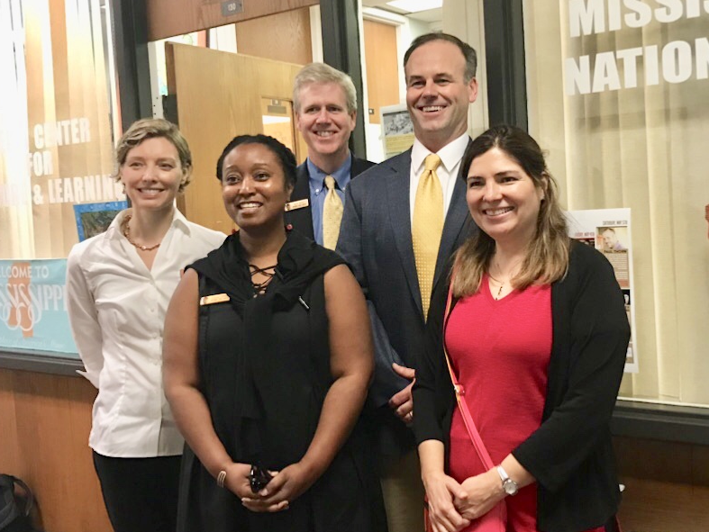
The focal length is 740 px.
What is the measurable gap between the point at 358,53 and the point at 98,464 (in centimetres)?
144

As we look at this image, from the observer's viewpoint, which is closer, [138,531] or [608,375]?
[608,375]

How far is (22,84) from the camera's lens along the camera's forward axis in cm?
319

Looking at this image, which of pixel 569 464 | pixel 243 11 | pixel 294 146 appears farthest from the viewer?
pixel 294 146

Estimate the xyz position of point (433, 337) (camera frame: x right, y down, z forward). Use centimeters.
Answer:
(15, 14, 144)

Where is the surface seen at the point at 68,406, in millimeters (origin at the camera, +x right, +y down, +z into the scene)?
(-1127, 555, 3047)

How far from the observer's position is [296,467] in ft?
5.04

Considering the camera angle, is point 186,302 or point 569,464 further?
point 186,302

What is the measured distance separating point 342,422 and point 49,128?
7.14 feet

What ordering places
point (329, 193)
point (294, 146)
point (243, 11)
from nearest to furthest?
1. point (329, 193)
2. point (243, 11)
3. point (294, 146)

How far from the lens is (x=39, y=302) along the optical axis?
3.19 m

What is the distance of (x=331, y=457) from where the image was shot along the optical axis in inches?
60.8

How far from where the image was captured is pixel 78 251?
207cm

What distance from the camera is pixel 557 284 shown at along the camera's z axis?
129 cm

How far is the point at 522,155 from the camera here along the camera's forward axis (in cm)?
133

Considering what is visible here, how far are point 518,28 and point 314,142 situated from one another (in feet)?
2.12

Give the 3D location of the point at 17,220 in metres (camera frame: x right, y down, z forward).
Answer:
(-1.43, -0.20, 3.28)

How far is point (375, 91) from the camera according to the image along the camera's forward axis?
5651 millimetres

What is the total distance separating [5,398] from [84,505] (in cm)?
64

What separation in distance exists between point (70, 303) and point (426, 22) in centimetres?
515

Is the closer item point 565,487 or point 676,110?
point 565,487

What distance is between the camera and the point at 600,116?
6.13 feet

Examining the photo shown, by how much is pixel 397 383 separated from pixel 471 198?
1.62 feet
